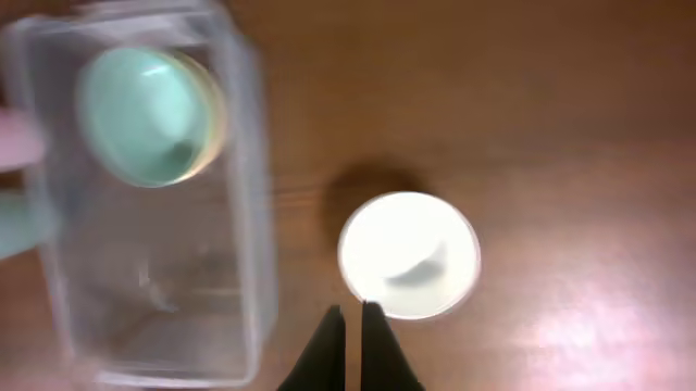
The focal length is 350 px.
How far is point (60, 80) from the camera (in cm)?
39.9
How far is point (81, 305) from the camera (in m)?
0.435
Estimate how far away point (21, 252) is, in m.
0.438
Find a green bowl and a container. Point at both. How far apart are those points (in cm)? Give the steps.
Green bowl: at (144, 101), depth ≈ 34.6 cm
Container: at (158, 254), depth ≈ 40.9 cm
Gap in the image plane ≈ 16.4 cm
Depth gap = 40.9 - 34.6 = 6.3 cm
Straight-line distance = √(gap in the image plane² + depth gap²) = √(16.4² + 6.3²) = 17.6 cm
